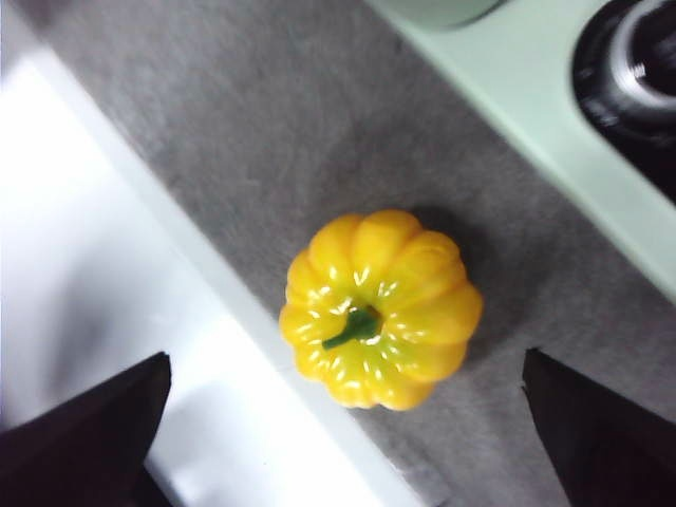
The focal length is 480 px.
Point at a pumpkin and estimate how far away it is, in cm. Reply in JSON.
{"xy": [379, 305], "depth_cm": 18.1}
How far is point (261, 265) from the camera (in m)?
0.26
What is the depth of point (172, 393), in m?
0.28
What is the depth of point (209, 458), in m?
0.27
